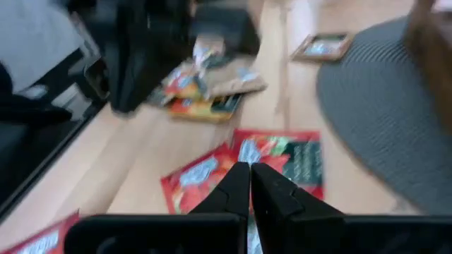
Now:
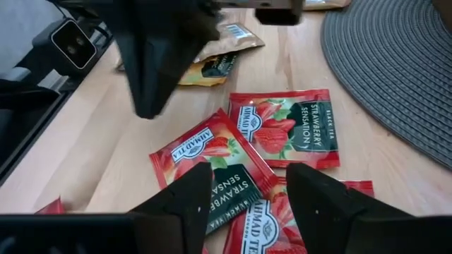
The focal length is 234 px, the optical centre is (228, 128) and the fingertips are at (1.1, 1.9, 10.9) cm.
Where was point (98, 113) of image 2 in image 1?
[116, 137]
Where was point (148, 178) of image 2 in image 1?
[157, 198]
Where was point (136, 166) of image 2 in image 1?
[147, 188]
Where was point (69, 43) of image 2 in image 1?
[97, 74]
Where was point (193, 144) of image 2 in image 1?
[200, 171]
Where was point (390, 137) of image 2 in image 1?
[369, 177]
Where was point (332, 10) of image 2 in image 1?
[327, 61]
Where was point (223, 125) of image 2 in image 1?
[226, 157]
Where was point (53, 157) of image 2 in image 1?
[73, 174]
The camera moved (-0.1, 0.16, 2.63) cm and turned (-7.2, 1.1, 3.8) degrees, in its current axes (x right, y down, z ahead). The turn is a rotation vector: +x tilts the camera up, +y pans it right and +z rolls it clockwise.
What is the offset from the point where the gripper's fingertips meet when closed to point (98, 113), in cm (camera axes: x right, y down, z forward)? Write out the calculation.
In image 1: (116, 137)
Lens distortion: small, but there's too little parallax to triangulate reliably
Depth by eye ≈ 22.0 cm
Right of the camera ≈ -12.4 cm
Down from the camera ≈ -1.5 cm
From the fingertips = (right, down, depth) - fingertips = (-12.4, -1.5, 22.0) - (1.1, 1.9, 10.9) = (-13.5, -3.4, 11.1) cm
If I closed now, would that point be between the fingertips? no
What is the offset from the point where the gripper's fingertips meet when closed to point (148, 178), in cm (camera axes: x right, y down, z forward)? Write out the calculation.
In image 1: (157, 198)
Lens distortion: small
Without the rotation = (157, 198) rotated by (7.2, -1.1, -3.8) degrees = (158, 172)
Shift in x = 158 - 148 = 10 px
Pixels from centre = 158 - 228 = -70 px
Depth = (focal length * move right - pixels from centre * move ahead) / shift = (234 * (-0.1) - (-70) * 2.63) / 10 = (-23.4 - (-184.1)) / 10 = 160.7 / 10 = 16.1 cm
Right of the camera = (x - centre x) * depth / focal length = (148 - 228) * 16.1 / 234 = -5.5 cm
Down from the camera = (y - centre y) * depth / focal length = (178 - 128) * 16.1 / 234 = 3.4 cm
From the fingertips = (right, down, depth) - fingertips = (-5.5, 3.4, 16.1) - (1.1, 1.9, 10.9) = (-6.6, 1.5, 5.2) cm
If I closed now, would that point be between the fingertips? no
